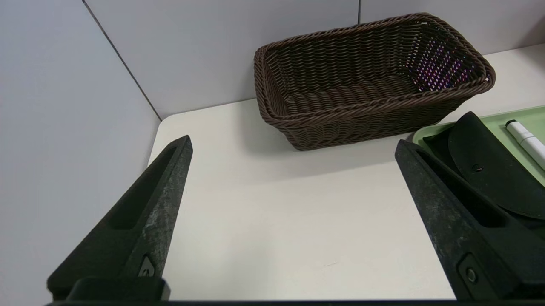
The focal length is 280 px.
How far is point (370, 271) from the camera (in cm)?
30.6
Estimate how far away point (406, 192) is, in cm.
35.7
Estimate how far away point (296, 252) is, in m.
0.335
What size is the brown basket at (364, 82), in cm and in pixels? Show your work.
True size: about 29.7 cm
Edge pixels: (258, 102), (483, 58)
Size in pixels = sqrt((483 - 258)^2 + (102 - 58)^2) = 229 px
